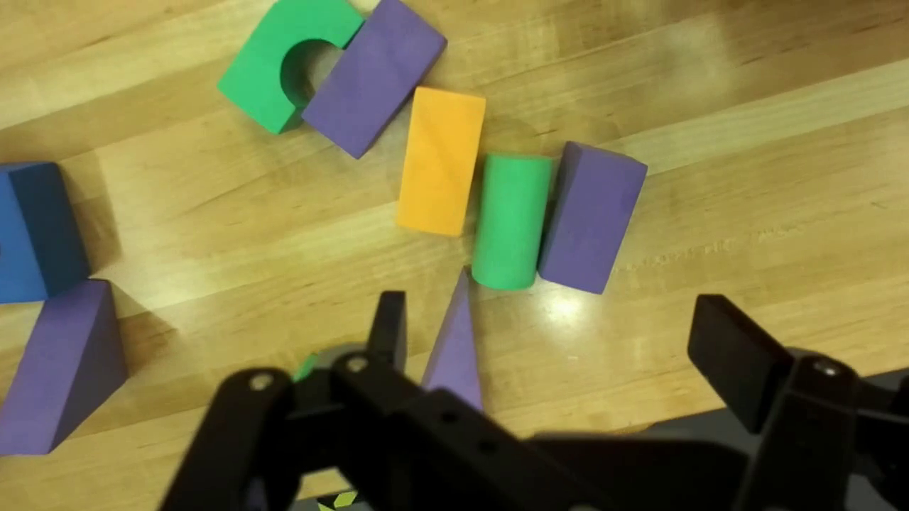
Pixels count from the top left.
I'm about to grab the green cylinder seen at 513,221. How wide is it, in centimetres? 3.6 cm
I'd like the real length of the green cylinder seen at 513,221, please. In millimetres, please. 75 mm
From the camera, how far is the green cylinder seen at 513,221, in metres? 0.280 m
